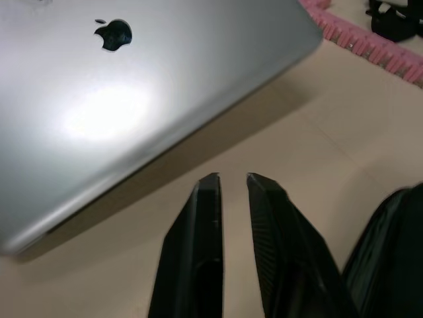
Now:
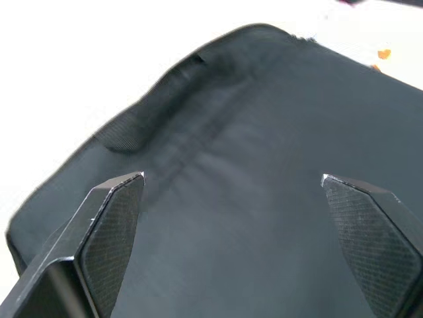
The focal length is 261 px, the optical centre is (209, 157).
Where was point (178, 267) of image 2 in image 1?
out of view
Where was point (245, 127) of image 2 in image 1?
hidden
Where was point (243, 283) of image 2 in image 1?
out of view
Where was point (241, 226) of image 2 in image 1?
out of view
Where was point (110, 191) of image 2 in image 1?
on the gripper
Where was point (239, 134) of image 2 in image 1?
hidden
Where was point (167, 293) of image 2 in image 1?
out of view
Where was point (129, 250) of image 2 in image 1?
on the gripper
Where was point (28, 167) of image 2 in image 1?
out of view
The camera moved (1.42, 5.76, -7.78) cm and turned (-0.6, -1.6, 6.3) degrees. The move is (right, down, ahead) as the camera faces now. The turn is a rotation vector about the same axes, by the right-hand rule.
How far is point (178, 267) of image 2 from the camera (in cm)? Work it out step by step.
Same point in image 1: out of view, so can't triangulate
Depth by eye ~ 19.8 cm
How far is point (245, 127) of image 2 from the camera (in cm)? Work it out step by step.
Same point in image 1: hidden, so can't triangulate
Depth by eye ~ 28.3 cm
